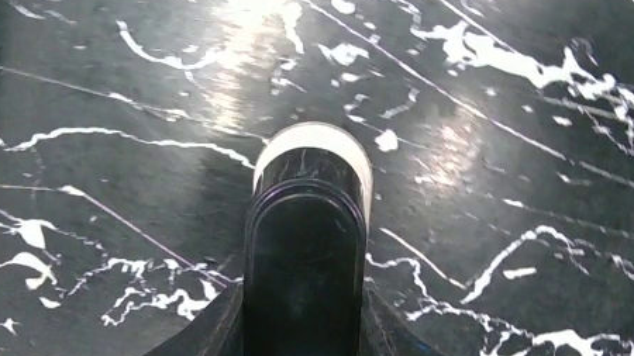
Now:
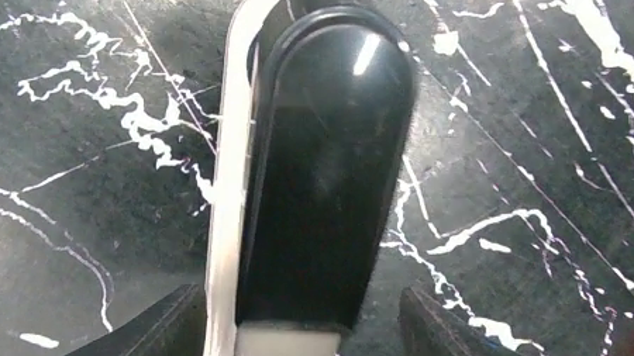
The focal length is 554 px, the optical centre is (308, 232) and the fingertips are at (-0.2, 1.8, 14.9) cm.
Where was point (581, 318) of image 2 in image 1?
out of view
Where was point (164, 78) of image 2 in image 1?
[192, 270]
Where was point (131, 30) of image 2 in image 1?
[156, 249]
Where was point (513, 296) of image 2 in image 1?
[562, 304]
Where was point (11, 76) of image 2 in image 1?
[95, 316]
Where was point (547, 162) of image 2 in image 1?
[529, 185]
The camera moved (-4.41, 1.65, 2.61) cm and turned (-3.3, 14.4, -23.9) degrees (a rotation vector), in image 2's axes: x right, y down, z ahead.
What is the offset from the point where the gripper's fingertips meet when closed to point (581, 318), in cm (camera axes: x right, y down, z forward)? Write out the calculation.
Match in image 1: out of view, so can't triangulate
Estimated depth ≈ 19.1 cm
Right of the camera = (x - centre x) · depth / focal length = (581 - 308) · 19.1 / 554 = 9.4 cm
Down from the camera = (y - centre y) · depth / focal length = (318 - 232) · 19.1 / 554 = 3.0 cm
Offset = (right, down, depth) - fingertips = (9.4, 3.0, 19.1) - (-0.2, 1.8, 14.9) = (9.6, 1.2, 4.2) cm
Would the fingertips close on that exact spot? no
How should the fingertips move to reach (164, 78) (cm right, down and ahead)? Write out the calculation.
Match in image 1: (192, 270)
Lens distortion: small
With the camera's turn undone = (192, 270) rotated by (3.3, -14.4, 23.9) degrees = (40, 155)
Disparity in x = 40 - 164 = -124 px
Pixels from centre = 40 - 308 = -268 px
Depth = (focal length · move right - pixels from centre · move ahead) / disparity = (554 · (-4.41) - (-268) · 2.61) / (-124) = (-2443.14 - (-699.48)) / (-124) = -1743.66 / (-124) = 14.1 cm
Right of the camera = (x - centre x) · depth / focal length = (164 - 308) · 14.1 / 554 = -3.7 cm
Down from the camera = (y - centre y) · depth / focal length = (78 - 232) · 14.1 / 554 = -3.9 cm
Offset = (right, down, depth) - fingertips = (-3.7, -3.9, 14.1) - (-0.2, 1.8, 14.9) = (-3.5, -5.7, -0.8) cm
Would the fingertips close on that exact spot? no
